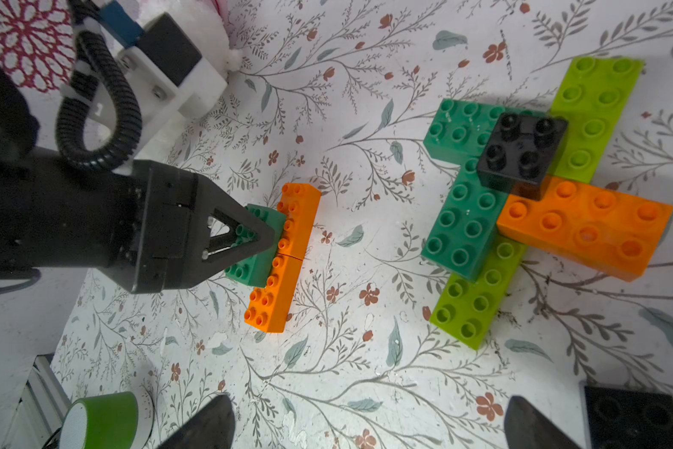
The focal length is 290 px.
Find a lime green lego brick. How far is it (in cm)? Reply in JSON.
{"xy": [599, 80], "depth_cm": 14.8}
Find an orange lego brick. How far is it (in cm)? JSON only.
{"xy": [599, 227], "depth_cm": 13.3}
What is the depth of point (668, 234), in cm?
15.1
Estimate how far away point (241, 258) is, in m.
0.21
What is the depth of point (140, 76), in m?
0.17
